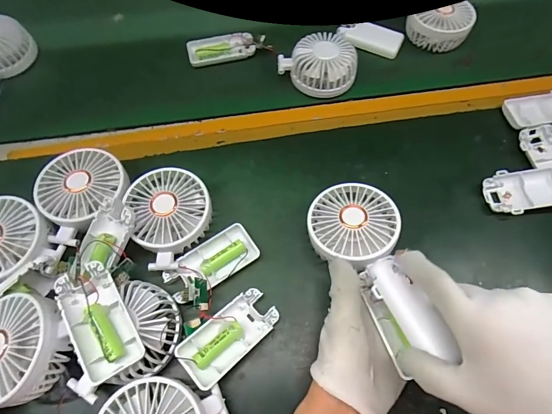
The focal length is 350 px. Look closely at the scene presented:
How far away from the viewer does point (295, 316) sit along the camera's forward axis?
34.7 centimetres

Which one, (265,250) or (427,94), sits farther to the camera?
(427,94)

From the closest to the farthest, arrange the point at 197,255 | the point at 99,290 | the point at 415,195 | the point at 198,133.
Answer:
the point at 99,290 → the point at 197,255 → the point at 415,195 → the point at 198,133

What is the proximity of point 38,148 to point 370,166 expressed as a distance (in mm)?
409

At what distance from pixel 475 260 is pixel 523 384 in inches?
7.10

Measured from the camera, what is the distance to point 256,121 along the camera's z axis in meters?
0.442

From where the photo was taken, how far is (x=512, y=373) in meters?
0.208

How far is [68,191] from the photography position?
0.352 meters

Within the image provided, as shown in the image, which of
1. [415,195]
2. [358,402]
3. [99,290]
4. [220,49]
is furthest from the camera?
[220,49]

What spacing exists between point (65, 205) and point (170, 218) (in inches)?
4.32

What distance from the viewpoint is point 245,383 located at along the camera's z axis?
320mm

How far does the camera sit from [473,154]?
16.72 inches

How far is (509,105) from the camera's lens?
0.443 meters

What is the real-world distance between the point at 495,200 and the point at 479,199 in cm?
1.9

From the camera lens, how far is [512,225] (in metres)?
0.387

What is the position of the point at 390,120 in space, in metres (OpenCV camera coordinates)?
(0.148, -0.112, 0.447)

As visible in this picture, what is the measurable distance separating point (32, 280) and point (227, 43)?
0.393 meters

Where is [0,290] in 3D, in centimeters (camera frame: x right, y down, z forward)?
(-24.6, 7.5, 30.9)

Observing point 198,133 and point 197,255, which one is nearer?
point 197,255

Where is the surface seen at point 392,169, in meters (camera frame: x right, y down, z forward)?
(0.140, -0.045, 0.415)

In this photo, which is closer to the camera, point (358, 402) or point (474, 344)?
point (474, 344)

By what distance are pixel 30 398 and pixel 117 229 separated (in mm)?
154

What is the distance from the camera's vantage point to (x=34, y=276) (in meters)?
0.335
